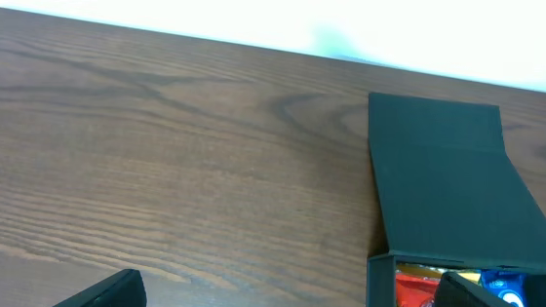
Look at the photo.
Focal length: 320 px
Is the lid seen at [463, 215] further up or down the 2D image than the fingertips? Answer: up
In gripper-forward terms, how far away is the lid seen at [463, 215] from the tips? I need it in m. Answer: 0.240 meters
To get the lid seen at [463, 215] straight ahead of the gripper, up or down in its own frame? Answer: down
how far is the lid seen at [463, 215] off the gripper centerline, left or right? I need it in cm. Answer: 20.6 centimeters right
